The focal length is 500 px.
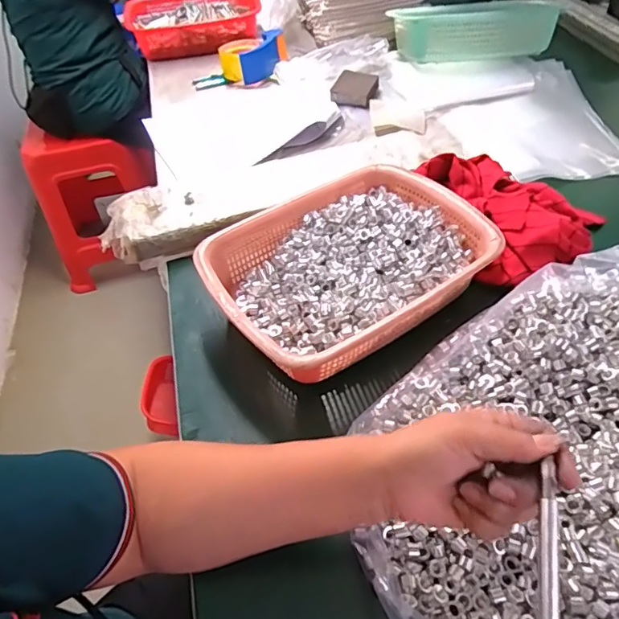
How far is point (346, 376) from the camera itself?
0.50 m

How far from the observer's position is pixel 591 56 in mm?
892

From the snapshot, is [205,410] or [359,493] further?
[205,410]

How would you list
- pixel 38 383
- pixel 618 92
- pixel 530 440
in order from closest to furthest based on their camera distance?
1. pixel 530 440
2. pixel 618 92
3. pixel 38 383

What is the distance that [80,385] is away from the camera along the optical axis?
1507 millimetres

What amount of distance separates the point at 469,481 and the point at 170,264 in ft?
1.46

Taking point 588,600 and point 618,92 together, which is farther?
point 618,92

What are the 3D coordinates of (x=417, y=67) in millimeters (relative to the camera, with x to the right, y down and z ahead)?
(192, -430, 885)

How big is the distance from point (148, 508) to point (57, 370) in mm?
1318

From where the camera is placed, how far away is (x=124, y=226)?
2.060ft

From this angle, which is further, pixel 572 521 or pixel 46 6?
pixel 46 6

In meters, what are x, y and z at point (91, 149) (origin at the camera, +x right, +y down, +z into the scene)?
(-0.596, -0.436, 1.359)

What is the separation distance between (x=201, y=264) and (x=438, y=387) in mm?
269

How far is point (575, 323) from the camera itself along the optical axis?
0.47 m

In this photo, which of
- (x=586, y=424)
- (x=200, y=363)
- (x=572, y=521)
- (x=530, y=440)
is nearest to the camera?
(x=530, y=440)

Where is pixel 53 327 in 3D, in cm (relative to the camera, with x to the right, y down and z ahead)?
(-80.8, 5.7, 157.1)

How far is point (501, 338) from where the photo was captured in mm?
482

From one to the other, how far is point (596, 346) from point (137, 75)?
1.30 m

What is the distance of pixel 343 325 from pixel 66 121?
1179 mm

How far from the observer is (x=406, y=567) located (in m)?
0.37

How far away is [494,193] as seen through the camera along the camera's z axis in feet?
2.03

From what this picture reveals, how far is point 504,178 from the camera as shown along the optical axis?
645mm

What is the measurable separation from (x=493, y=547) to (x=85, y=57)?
1.36 metres
